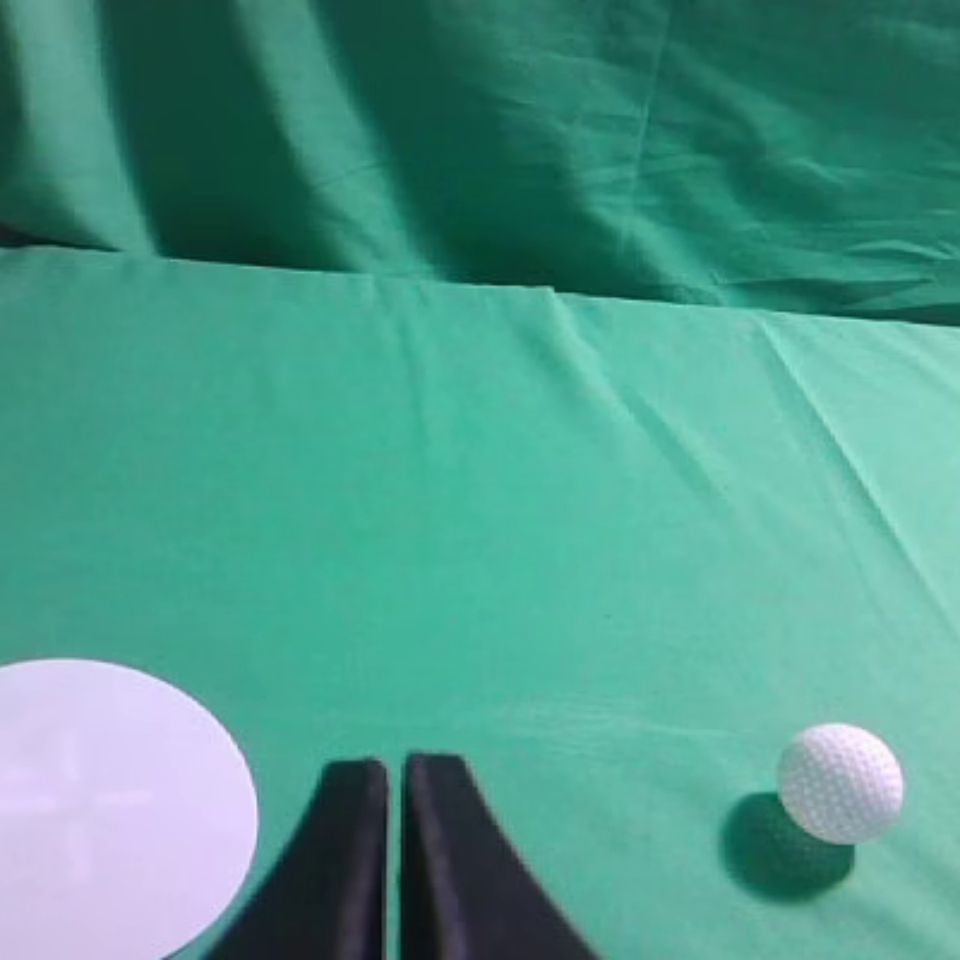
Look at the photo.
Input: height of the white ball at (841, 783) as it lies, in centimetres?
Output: 4.0 cm
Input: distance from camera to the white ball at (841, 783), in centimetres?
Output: 39.0 cm
